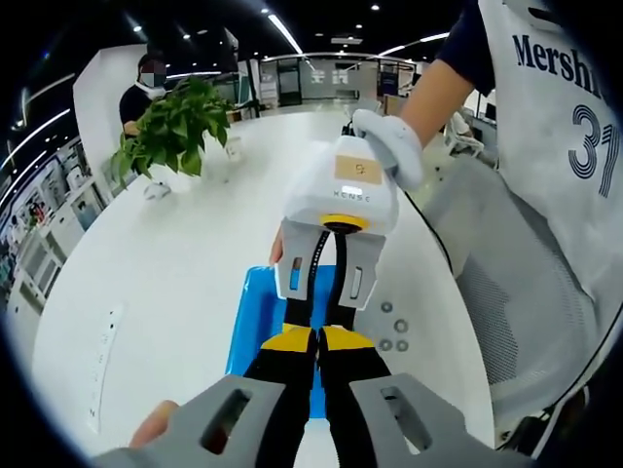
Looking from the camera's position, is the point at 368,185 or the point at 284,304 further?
the point at 284,304

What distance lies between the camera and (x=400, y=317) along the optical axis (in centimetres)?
23.6

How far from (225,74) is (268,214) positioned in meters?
6.01

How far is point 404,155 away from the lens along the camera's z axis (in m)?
0.11

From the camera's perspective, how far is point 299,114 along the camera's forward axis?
4.468 feet

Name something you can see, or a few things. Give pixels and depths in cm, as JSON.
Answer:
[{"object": "potted plant", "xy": [174, 127], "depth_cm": 33.4}]

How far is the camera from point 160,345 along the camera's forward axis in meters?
0.20

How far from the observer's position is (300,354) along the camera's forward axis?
0.258ft

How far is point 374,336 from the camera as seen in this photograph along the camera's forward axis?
221mm

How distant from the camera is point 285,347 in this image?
0.08 metres

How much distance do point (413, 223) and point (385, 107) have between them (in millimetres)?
5156

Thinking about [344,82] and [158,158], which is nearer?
[158,158]

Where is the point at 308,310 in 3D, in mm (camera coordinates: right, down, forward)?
(-6, 62, 160)

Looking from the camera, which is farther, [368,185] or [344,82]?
[344,82]

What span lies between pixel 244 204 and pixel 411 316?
402 millimetres

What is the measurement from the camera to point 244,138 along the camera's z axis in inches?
36.62

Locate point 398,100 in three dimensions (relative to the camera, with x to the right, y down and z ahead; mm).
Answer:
(2012, -3236, 3901)

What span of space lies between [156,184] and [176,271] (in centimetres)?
41.1
